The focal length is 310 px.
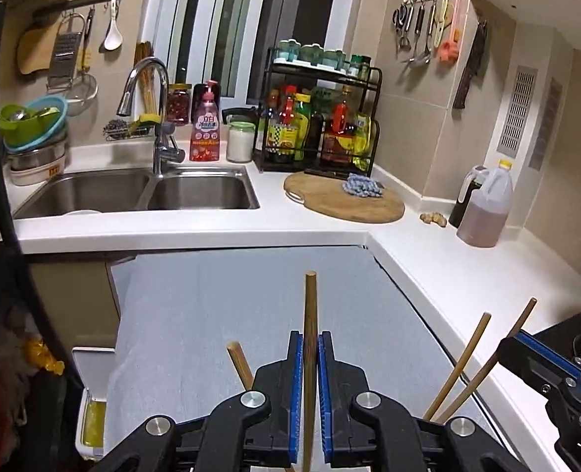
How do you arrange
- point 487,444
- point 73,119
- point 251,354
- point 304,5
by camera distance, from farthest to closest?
point 304,5
point 73,119
point 251,354
point 487,444

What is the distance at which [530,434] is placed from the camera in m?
0.237

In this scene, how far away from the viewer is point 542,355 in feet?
0.345

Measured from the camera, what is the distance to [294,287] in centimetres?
54.1

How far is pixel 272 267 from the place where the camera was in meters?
0.585

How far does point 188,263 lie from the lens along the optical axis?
1.859ft

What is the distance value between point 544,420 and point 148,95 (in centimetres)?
134.3

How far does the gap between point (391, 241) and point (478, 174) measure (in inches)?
13.53

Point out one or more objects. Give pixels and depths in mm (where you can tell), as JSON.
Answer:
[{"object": "grey mat", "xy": [212, 298], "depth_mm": 489}, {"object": "round cutting board", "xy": [341, 197], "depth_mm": 804}, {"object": "dark wooden chopstick", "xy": [310, 318]}, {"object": "oil jug", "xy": [487, 206], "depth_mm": 668}, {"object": "double sink", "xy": [138, 192]}, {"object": "white L-shaped counter", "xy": [415, 249], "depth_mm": 646}]

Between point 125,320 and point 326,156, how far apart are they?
2.707 ft

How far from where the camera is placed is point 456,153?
764mm

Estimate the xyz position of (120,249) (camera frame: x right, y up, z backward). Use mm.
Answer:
(-347, -21, -553)

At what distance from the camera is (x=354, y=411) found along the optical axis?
6.9 cm

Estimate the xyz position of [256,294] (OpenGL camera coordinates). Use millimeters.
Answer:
(-59, -99, -512)

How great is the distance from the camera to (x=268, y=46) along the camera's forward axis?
3.315 feet

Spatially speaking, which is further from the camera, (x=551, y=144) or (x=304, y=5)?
(x=304, y=5)

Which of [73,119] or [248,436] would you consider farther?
[73,119]

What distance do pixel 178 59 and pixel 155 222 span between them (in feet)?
2.541
